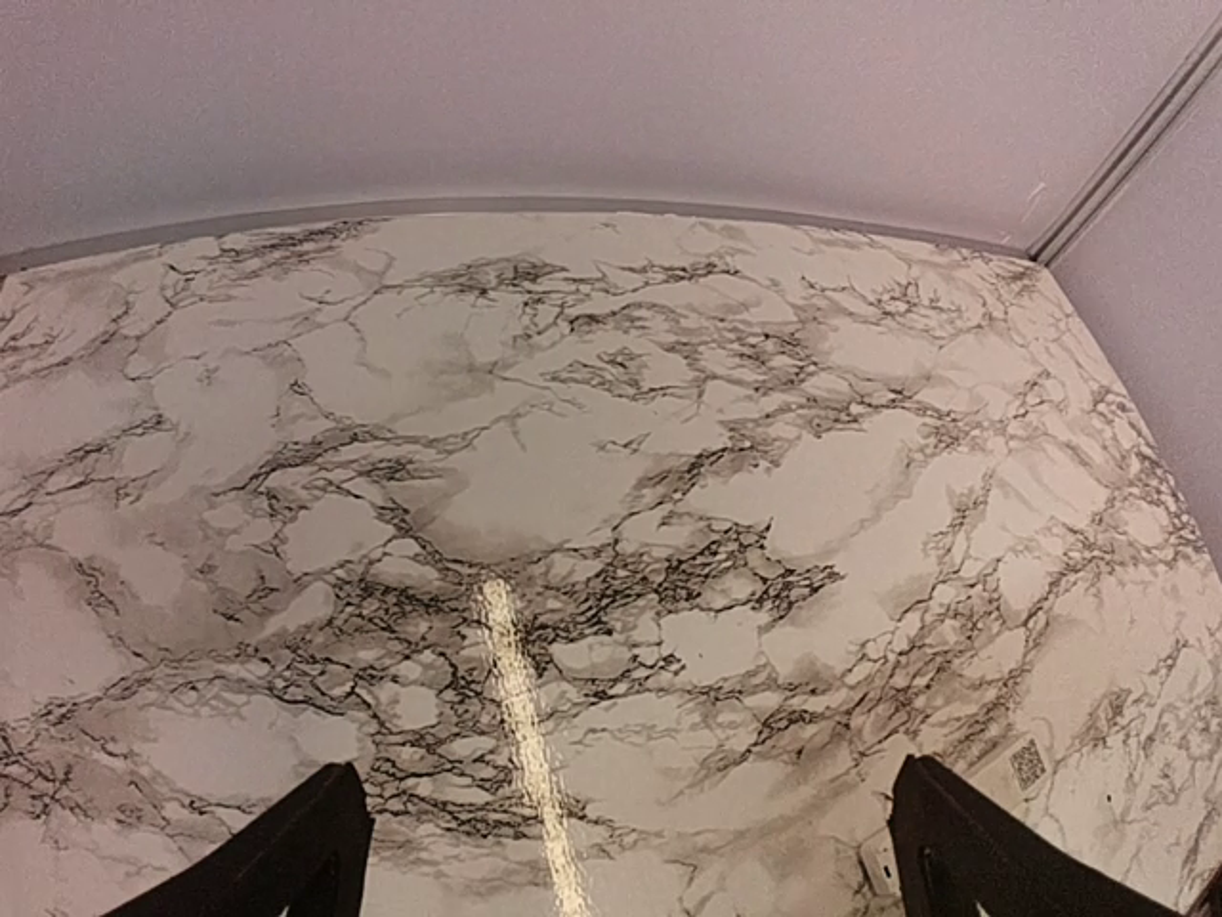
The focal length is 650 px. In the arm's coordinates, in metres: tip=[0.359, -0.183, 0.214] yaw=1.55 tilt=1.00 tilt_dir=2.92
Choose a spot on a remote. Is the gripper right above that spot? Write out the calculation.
Remote: pixel (877, 866)
Where the gripper would land: (505, 819)
Error right in the image ≈ 0.200 m
Error up in the image ≈ -0.037 m
Image right, in the arm's axes = (cos(yaw), sin(yaw)) = (cos(1.55), sin(1.55)) = (0.021, 1.000)
Image up, in the arm's axes = (-sin(yaw), cos(yaw)) = (-1.000, 0.021)
Move = error right × image right + error up × image up = 0.200 × (0.021, 1.000) + (-0.037) × (-1.000, 0.021) = (0.041, 0.199) m
New position = tip + move = (0.359, -0.183) + (0.041, 0.199) = (0.400, 0.016) m
Distance to move = √(0.041² + 0.199²) = 0.203 m
Lined up (within 0.02 m)? 0.203 ≥ 0.02, so no
